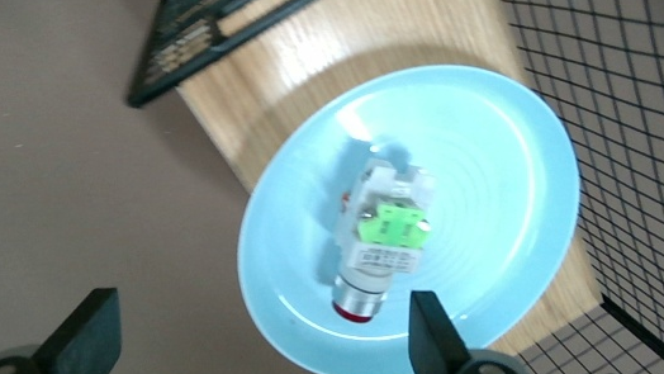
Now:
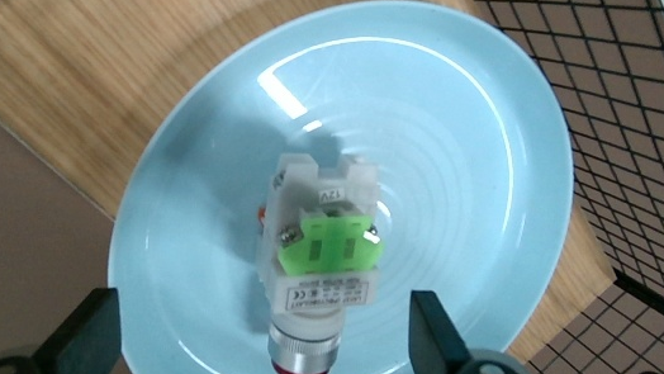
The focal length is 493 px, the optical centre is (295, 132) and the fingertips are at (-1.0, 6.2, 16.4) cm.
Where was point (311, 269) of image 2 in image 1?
[378, 241]
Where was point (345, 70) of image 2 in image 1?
[424, 107]
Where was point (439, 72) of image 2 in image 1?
[490, 118]
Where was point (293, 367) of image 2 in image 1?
[348, 307]
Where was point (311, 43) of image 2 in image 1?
[404, 85]
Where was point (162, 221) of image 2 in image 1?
[277, 192]
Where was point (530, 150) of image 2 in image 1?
[548, 186]
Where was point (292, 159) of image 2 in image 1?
[378, 163]
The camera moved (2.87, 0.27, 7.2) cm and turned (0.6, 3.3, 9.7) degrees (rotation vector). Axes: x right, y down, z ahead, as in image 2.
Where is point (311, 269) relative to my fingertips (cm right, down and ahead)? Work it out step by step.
Same point in image 1: (378, 241)
Lens distortion: small
Corrected for the turn = (378, 241) rotated by (-0.6, -3.3, -9.7) degrees = (367, 232)
Parallax in x = 367 - 311 = 56 px
Pixels from centre = 367 - 295 = 72 px
Depth = (focal length * move right - pixels from centre * move ahead) / parallax = (493 * 2.87 - 72 * 7.2) / 56 = (1414.91 - 518.4) / 56 = 896.51 / 56 = 16.0 cm
Right of the camera = (x - centre x) * depth / focal length = (311 - 295) * 16.0 / 493 = 0.5 cm
Down from the camera = (y - centre y) * depth / focal length = (269 - 132) * 16.0 / 493 = 4.4 cm
Offset = (right, down, depth) - fingertips = (0.5, 4.4, 16.0) - (-1.0, 6.2, 16.4) = (1.5, -1.8, -0.4) cm
Is that point where the fingertips would close? maybe
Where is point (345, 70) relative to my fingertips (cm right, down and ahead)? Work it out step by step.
Same point in image 1: (424, 107)
Lens distortion: small
Corrected for the turn = (424, 107) rotated by (-0.6, -3.3, -9.7) degrees = (389, 94)
Parallax in x = 389 - 345 = 44 px
Pixels from centre = 389 - 295 = 94 px
Depth = (focal length * move right - pixels from centre * move ahead) / parallax = (493 * 2.87 - 94 * 7.2) / 44 = (1414.91 - 676.8) / 44 = 738.11 / 44 = 16.8 cm
Right of the camera = (x - centre x) * depth / focal length = (345 - 295) * 16.8 / 493 = 1.7 cm
Down from the camera = (y - centre y) * depth / focal length = (70 - 132) * 16.8 / 493 = -2.1 cm
Offset = (right, down, depth) - fingertips = (1.7, -2.1, 16.8) - (-1.0, 6.2, 16.4) = (2.7, -8.3, 0.4) cm
Is that point where the fingertips would close? no
